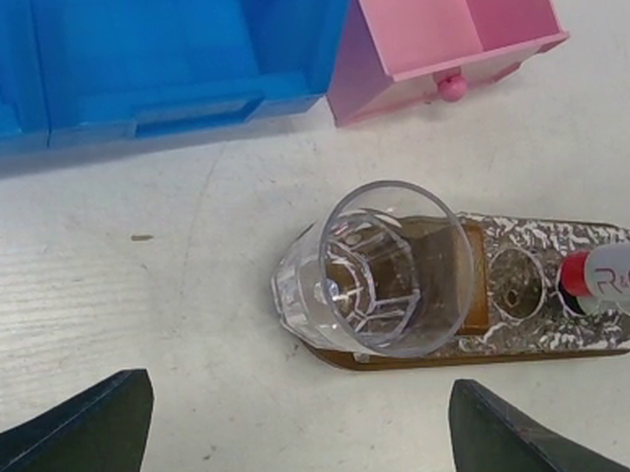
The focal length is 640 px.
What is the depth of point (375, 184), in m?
0.296
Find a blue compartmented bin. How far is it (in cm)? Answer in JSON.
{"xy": [179, 25], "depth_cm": 38.4}
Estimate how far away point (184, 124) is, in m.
0.355
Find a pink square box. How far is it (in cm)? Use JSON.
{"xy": [450, 12], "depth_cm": 46.9}
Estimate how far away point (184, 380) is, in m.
0.369
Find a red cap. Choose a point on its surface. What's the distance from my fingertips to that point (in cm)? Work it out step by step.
Where the fingertips would meet: at (297, 390), depth ≈ 14.9 cm
Red cap: at (573, 269), depth ≈ 36.1 cm
Ahead = object depth - fingertip depth = 36.1 - 14.9 = 21.2 cm
Right of the fingertips ≈ 14.9 cm
Down from the fingertips ≈ -4.4 cm
Straight-line distance = √(ahead² + right² + down²) = √(21.2² + 14.9² + (-4.4)²) = 26.3 cm
